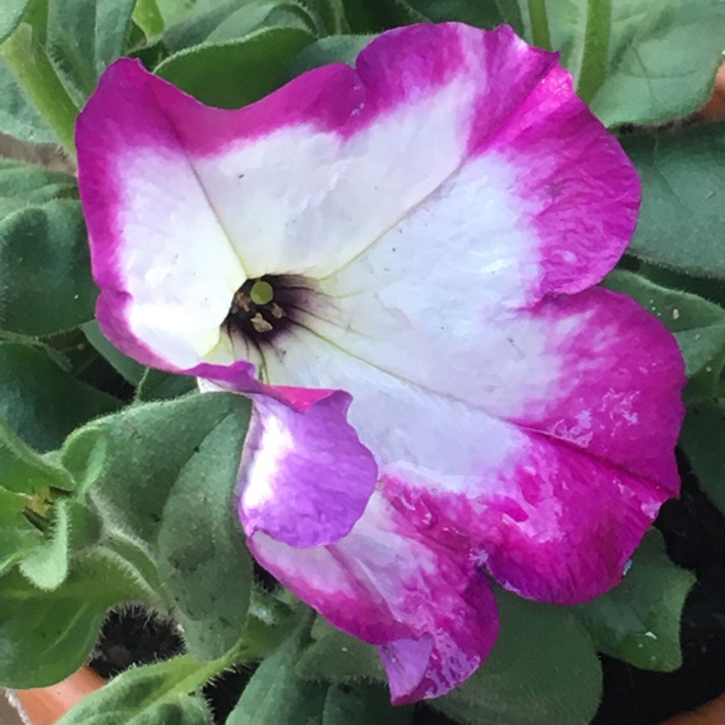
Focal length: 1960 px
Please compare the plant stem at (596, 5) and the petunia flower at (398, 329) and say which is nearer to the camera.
The petunia flower

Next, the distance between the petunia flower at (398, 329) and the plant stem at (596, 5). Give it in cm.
5.7 cm

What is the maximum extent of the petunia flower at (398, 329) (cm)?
7.4 cm

